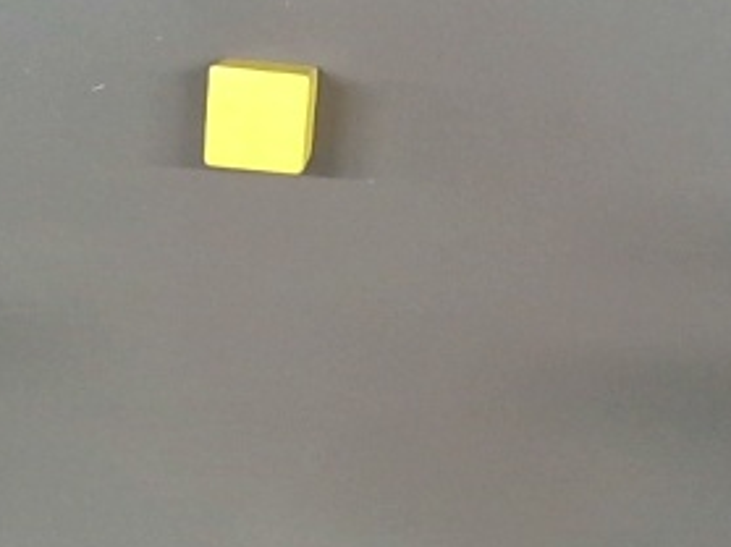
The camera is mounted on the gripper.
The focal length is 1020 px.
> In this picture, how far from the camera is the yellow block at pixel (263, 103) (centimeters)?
49.2cm.
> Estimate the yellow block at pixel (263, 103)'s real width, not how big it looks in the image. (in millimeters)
51mm.
